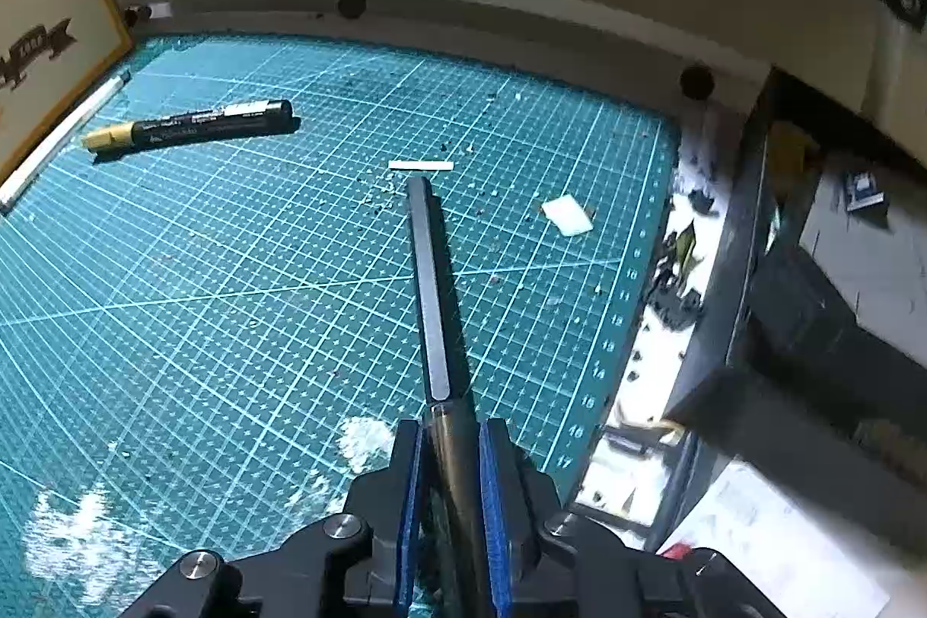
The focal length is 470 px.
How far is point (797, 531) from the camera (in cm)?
9.7
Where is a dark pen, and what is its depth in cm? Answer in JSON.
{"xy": [437, 298], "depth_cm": 14.7}
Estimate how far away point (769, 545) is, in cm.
9.9
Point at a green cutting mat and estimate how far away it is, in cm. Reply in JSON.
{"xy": [186, 321], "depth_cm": 15.7}
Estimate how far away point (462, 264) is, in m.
0.162
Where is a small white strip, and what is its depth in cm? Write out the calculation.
Position in the image: (420, 164)
Opposite edges: (387, 166), (453, 166)
Span in pixels = 453 - 387 = 66 px
Real span ≈ 2.7 cm
Distance = focal length * real span / span in pixels = 470 * 2.7 / 66 = 19.2 cm
